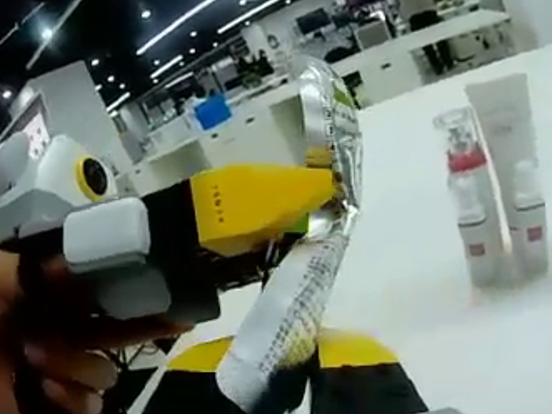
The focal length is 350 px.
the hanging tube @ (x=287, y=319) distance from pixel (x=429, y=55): 430 cm.
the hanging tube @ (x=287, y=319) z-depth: 10 cm.
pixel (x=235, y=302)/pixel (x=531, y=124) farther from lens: Pixel (x=235, y=302).
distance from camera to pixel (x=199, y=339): 46 cm.
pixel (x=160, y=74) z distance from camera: 526 cm.
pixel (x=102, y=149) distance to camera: 442 cm.
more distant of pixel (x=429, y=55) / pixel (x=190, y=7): Pixel (x=190, y=7).
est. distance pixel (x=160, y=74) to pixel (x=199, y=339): 562 cm.
